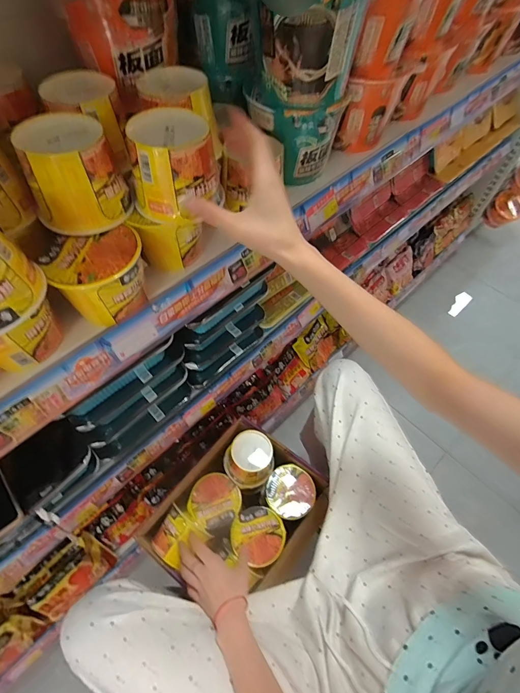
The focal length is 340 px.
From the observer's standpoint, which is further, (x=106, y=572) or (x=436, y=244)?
(x=436, y=244)

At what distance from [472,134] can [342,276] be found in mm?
1132

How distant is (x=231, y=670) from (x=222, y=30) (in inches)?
32.02

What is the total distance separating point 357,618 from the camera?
44.5 cm

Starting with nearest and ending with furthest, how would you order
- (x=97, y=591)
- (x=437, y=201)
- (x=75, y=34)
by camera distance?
1. (x=75, y=34)
2. (x=97, y=591)
3. (x=437, y=201)

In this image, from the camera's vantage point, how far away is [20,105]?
1.266 ft

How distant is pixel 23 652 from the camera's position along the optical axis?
721 millimetres

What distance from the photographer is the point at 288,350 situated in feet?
3.434

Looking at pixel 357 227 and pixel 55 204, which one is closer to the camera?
pixel 55 204

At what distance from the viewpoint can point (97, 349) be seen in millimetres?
373

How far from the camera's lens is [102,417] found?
1.631 feet

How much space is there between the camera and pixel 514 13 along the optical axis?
2.322 feet

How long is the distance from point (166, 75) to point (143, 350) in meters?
0.333

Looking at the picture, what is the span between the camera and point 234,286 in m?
0.479

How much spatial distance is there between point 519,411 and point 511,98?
1.428m

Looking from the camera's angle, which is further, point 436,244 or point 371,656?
point 436,244

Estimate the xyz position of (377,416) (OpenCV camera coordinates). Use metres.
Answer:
(0.207, 0.124, 0.605)

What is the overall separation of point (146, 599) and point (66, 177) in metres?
0.538

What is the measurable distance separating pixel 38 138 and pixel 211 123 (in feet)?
0.639

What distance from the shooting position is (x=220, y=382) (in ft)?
2.241

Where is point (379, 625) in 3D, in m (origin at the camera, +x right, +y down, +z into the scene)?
(0.148, 0.343, 0.422)

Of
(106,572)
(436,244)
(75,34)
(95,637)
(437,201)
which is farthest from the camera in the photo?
(436,244)

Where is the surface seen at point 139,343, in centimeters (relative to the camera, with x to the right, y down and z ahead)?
(-14.3, -0.3, 40.7)
